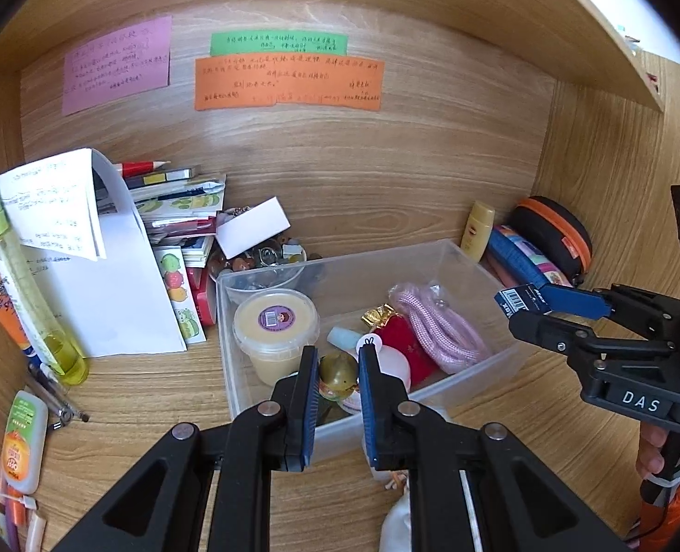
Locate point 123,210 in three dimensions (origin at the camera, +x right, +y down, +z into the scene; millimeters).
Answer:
(-151, -47, 153)

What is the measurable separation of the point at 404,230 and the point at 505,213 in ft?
0.667

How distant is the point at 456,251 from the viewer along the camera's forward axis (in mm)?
299

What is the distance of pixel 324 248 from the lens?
37.7cm

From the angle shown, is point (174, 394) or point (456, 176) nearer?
point (174, 394)

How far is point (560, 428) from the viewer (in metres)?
0.191

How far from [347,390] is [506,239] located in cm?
37.0

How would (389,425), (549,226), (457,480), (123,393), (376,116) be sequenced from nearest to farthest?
(457,480) < (389,425) < (123,393) < (376,116) < (549,226)

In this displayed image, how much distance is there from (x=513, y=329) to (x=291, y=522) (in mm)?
193

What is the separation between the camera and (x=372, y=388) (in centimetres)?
8.6

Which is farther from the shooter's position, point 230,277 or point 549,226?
point 549,226

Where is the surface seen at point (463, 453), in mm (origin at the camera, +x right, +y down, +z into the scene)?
(32, 46, 59)

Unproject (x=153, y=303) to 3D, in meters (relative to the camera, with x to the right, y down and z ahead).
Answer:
(-0.166, 0.024, 0.213)

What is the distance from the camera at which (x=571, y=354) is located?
106 mm

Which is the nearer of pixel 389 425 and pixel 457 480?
pixel 457 480

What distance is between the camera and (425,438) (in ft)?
0.199

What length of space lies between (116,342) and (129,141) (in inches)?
8.60

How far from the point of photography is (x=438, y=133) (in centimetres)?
32.5

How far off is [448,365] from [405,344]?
4.5 cm

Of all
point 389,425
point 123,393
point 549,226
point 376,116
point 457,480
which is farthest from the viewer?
point 549,226

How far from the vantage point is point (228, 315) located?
8.16 inches

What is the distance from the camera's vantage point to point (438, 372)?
0.251m

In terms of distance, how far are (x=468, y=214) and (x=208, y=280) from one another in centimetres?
38.2
